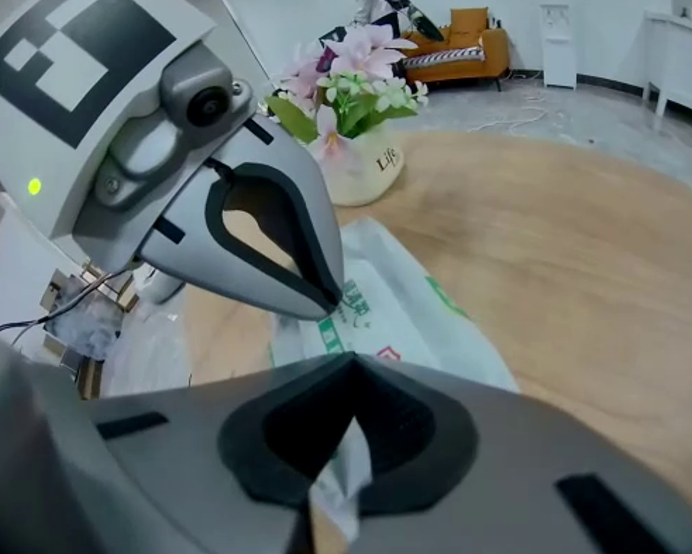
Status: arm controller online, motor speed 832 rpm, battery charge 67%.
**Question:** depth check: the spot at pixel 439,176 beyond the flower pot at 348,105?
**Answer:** yes

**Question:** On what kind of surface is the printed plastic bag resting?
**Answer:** The bag is resting on a light brown wooden tabletop.

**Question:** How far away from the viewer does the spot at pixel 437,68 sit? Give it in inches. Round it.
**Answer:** 51 inches

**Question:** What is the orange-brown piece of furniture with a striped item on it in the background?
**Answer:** It is a sofa.

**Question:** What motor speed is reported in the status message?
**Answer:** The reported motor speed is 832 rpm.

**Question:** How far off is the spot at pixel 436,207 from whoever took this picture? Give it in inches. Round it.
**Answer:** 8 inches

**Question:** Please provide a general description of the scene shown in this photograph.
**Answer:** Grey gripper jaws occupy the foreground, and a second grey and white gripper bearing a black and white square marker is at the upper left. Between them, a white plastic bag with green and red printing lies on a wooden surface, near a pale pot of pink and white flowers. An orange-brown sofa and a white cabinet stand against a white wall in the background.

